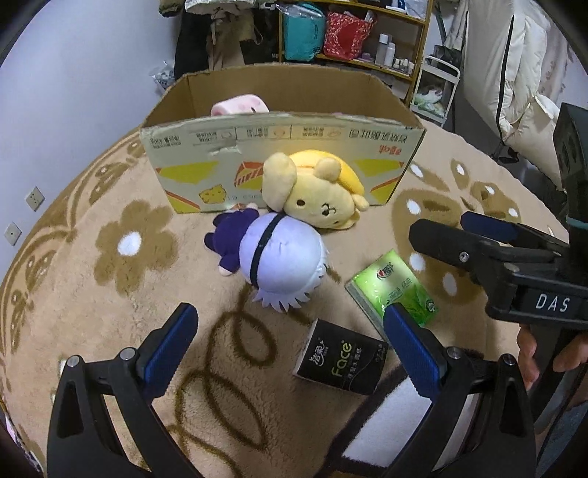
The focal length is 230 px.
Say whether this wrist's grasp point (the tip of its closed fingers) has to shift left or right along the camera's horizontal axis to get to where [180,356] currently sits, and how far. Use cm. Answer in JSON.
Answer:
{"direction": "left", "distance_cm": 4.9}

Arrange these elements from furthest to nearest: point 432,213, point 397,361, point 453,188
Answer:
1. point 453,188
2. point 432,213
3. point 397,361

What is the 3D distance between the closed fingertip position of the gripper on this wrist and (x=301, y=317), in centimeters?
5.9

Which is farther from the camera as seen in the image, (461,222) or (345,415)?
(461,222)

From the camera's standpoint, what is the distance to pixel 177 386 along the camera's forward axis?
0.450ft

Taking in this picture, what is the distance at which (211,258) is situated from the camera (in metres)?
0.204

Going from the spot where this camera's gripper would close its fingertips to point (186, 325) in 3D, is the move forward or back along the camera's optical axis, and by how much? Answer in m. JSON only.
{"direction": "back", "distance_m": 0.037}

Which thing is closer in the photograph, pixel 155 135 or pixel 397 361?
pixel 155 135

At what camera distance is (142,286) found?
17.9cm

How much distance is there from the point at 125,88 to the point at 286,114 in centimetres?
120.4

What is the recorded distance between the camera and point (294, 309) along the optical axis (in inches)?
7.27

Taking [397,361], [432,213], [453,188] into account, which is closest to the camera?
[397,361]

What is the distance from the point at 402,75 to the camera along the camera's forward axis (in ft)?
2.503

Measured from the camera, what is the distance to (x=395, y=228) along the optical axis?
235mm

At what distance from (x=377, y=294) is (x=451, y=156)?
1.195ft

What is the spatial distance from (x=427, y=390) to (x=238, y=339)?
0.144m

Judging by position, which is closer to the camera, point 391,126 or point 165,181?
point 391,126

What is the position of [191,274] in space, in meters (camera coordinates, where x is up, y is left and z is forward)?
(-0.031, 0.091, 0.194)

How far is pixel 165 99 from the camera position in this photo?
16.8 centimetres

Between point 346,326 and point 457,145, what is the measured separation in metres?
0.484

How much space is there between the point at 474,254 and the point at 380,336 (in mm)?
121

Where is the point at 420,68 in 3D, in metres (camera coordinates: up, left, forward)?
(0.776, -0.587, 0.677)

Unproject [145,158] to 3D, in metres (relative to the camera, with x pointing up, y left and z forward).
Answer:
(0.125, 0.221, 0.277)

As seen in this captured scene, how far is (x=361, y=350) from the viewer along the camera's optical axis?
0.151 meters

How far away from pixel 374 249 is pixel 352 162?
0.293 feet

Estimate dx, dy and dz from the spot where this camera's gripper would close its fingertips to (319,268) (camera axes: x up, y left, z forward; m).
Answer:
(0.013, -0.023, 0.047)

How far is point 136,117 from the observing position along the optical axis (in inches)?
34.57
